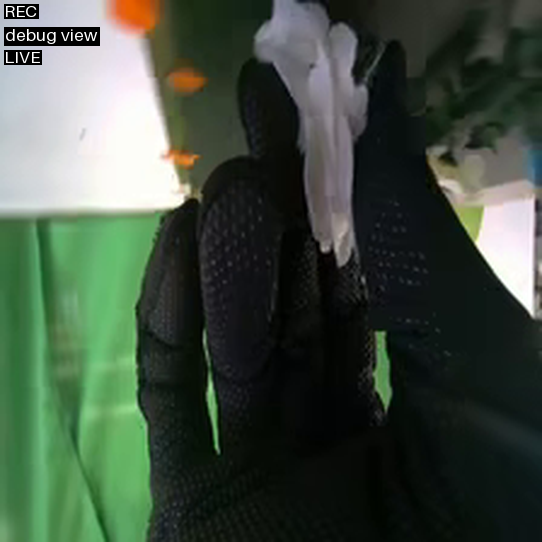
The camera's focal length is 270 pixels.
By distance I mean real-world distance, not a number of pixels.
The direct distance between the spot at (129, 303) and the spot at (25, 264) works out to 370 mm.
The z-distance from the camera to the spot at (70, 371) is 1103 mm.
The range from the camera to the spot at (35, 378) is 1057 mm.
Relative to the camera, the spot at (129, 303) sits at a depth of 1157 mm.
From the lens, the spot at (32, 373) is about 1053 mm away.
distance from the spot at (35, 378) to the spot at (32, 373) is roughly 14 mm
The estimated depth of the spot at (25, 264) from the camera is 1038 mm.
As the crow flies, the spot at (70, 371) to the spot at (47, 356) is 88 mm.
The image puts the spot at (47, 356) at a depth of 1071 mm.
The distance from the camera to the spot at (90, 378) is 1127 mm.
